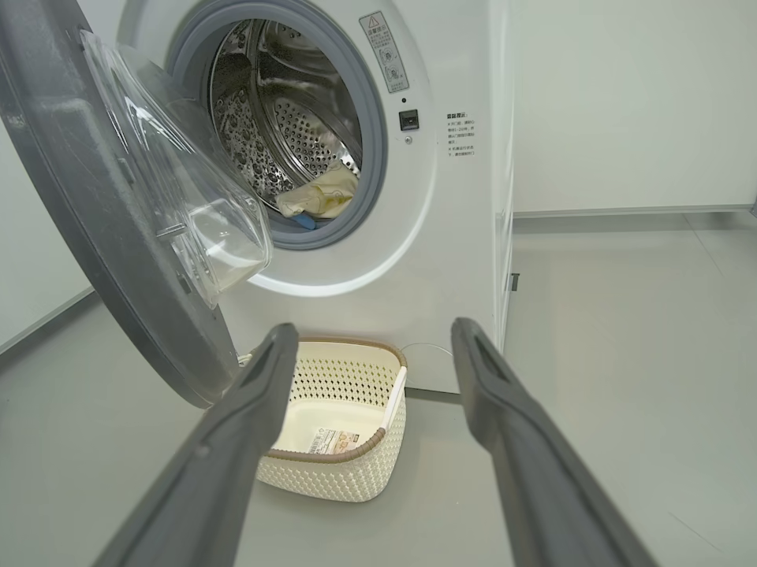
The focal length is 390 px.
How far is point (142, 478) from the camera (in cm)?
62.4
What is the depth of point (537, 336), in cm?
73.6
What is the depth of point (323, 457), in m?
0.444
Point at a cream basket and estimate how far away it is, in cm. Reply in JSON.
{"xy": [345, 473], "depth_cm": 45.3}
